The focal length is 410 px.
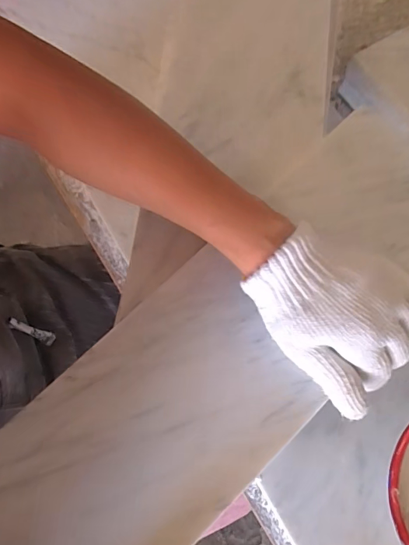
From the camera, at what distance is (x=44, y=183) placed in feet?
4.878

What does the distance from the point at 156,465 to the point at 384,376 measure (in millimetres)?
173

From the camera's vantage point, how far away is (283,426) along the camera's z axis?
0.272 metres

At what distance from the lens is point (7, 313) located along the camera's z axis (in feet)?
1.421

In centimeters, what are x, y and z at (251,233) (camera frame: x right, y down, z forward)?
(3.2, -2.2, 28.5)

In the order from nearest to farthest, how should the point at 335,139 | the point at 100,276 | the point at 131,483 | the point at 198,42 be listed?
the point at 131,483
the point at 335,139
the point at 198,42
the point at 100,276

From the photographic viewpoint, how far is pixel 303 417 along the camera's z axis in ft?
0.897

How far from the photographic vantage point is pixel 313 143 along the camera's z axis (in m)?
0.385

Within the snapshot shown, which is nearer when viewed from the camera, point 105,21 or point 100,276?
point 100,276

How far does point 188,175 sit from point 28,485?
0.780 ft

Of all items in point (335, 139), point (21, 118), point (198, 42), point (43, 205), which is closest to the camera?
point (21, 118)

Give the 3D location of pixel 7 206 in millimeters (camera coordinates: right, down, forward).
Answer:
(-697, -207, 1571)

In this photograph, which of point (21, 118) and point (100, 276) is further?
point (100, 276)

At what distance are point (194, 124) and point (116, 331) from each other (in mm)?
208

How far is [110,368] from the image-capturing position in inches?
11.77

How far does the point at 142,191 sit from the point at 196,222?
4.4 centimetres

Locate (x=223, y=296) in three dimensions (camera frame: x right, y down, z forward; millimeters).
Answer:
(15, 22, 317)

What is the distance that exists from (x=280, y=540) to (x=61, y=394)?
0.780 ft

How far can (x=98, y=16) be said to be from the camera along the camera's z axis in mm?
638

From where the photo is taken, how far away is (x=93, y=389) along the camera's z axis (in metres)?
0.292

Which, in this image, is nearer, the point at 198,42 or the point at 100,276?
the point at 198,42

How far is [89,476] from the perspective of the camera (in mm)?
263

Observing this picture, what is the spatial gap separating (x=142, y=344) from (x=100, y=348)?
3.1cm
